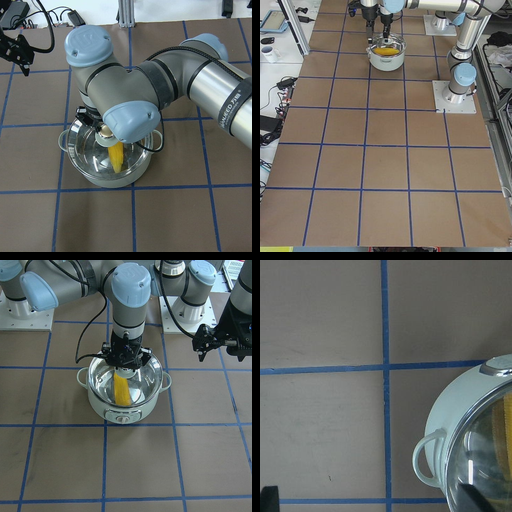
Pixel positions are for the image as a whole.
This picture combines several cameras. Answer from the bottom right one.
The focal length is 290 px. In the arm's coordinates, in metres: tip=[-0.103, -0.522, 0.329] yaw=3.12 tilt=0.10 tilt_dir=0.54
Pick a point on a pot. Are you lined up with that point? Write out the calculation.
Pot: at (455, 418)
Going straight down, the gripper lands at: (367, 390)
Offset right in the image ~ 0.112 m
Offset up in the image ~ -0.017 m
Image right, in the arm's axes = (cos(yaw), sin(yaw)) = (cos(3.12), sin(3.12)) = (-1.000, 0.022)
Image up, in the arm's axes = (-sin(yaw), cos(yaw)) = (-0.022, -1.000)
Move = offset right * image right + offset up * image up = 0.112 * (-1.000, 0.022) + (-0.017) * (-0.022, -1.000) = (-0.112, 0.019) m
Target = tip + move = (-0.103, -0.522) + (-0.112, 0.019) = (-0.215, -0.503) m
Distance to move = sqrt((-0.112)**2 + 0.019**2) = 0.114 m
Lined up (within 0.02 m)? 0.114 >= 0.02, so no
